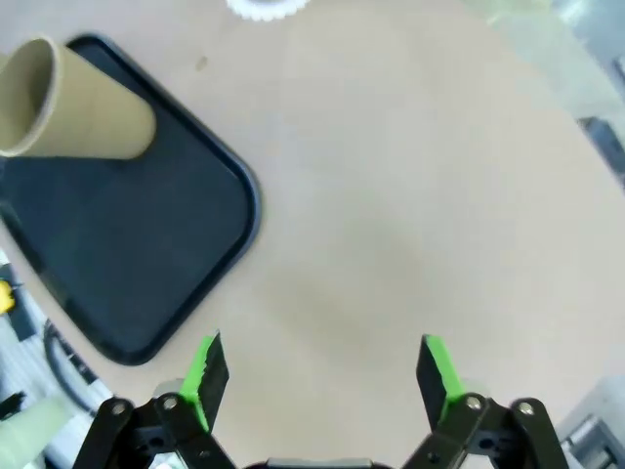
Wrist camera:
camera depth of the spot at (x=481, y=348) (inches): 12.9
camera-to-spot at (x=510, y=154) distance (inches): 11.9
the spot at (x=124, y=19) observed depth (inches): 11.9
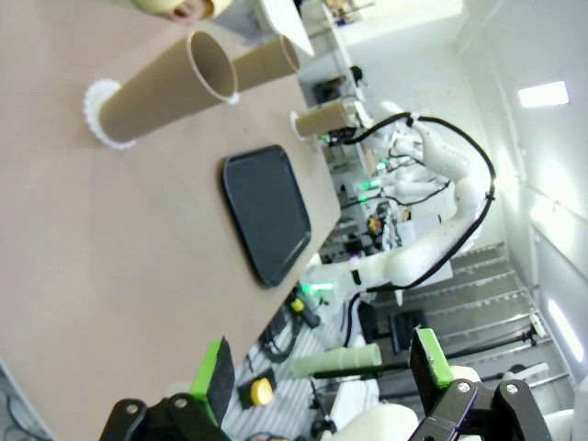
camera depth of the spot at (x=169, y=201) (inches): 17.4
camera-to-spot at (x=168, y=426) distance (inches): 3.3
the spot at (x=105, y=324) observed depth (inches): 11.9
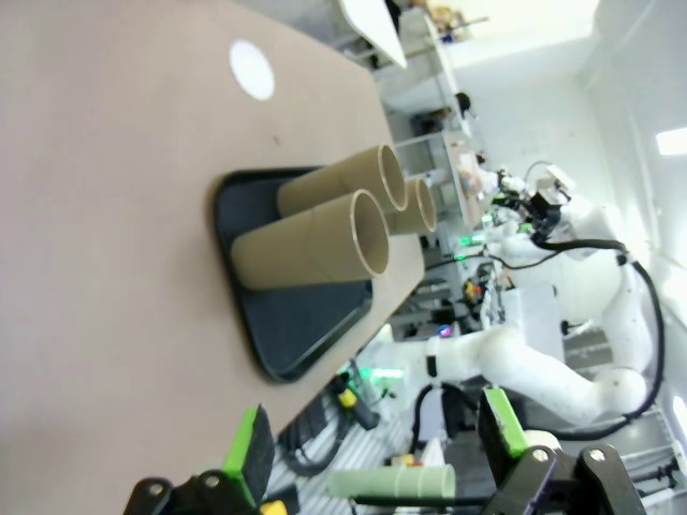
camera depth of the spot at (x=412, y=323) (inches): 112.8
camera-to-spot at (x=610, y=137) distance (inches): 156.3
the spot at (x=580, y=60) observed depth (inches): 145.0
